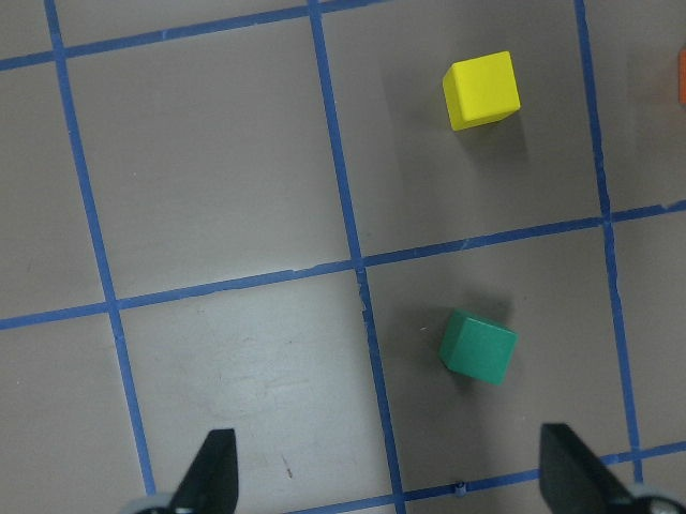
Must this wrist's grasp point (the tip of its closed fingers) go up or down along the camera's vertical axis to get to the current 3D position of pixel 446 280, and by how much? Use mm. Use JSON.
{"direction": "up", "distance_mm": 37}

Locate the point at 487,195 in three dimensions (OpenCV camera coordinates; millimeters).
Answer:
(134, -61, 473)

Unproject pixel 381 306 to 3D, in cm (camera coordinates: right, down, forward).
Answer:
(3.4, 4.6, 47.9)

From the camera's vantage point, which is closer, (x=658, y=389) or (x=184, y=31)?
(x=184, y=31)

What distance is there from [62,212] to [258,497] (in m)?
0.33

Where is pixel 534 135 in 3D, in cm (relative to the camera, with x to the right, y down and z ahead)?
(17.8, -11.7, 46.9)

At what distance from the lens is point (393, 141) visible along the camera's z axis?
1.534 ft

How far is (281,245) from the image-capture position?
0.47m

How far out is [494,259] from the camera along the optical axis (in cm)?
47.8

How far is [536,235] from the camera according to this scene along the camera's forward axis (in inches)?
18.76

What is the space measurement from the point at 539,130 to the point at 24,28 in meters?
0.49

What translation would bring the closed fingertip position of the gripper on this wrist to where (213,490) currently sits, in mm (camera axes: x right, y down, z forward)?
(-45, -1, -39)

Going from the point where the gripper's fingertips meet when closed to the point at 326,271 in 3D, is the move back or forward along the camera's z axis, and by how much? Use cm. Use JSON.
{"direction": "forward", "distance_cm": 31.6}

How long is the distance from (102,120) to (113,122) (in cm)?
1.0

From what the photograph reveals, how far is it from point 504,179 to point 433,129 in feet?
0.27

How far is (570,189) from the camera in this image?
0.47 metres

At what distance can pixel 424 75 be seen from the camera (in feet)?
1.52

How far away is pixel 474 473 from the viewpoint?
49.4 cm

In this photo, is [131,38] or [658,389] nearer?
[131,38]

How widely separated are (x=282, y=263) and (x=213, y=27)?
0.23 meters

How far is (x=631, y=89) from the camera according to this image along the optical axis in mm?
467

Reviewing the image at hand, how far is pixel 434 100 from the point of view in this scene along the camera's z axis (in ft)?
1.53

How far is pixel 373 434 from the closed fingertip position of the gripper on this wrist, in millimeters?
348

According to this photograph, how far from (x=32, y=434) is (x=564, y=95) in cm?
60.6
